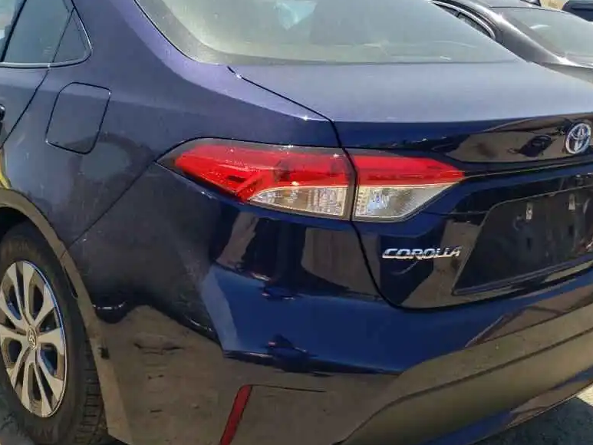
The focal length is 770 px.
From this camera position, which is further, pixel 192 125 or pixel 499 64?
pixel 499 64

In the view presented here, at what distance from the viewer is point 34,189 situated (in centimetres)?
214

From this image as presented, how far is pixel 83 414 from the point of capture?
7.00 feet

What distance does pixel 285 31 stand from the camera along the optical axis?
2277mm

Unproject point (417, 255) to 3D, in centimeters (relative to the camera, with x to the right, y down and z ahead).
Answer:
(27, 7, 174)

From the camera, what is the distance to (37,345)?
2.28 metres

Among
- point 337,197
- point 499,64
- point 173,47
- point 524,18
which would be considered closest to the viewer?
point 337,197

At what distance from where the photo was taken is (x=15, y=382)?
2427mm

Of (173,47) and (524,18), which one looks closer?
(173,47)

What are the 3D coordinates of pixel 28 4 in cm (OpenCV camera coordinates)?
(-90, -73, 250)

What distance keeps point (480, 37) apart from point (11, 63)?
64.9 inches

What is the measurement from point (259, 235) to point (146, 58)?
63cm

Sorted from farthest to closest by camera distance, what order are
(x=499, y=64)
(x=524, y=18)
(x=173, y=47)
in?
(x=524, y=18) > (x=499, y=64) > (x=173, y=47)

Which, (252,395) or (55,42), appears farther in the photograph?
(55,42)

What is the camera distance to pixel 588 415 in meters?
3.01

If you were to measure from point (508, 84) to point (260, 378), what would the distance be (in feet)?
3.54

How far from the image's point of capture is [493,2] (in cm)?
582

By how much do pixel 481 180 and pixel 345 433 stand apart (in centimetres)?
66

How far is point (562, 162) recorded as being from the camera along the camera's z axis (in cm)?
202

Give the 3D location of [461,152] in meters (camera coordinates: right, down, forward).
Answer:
(0.37, -0.16, 1.77)

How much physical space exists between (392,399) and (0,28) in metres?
1.85

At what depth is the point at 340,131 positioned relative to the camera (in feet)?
5.53

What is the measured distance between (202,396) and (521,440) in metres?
1.44
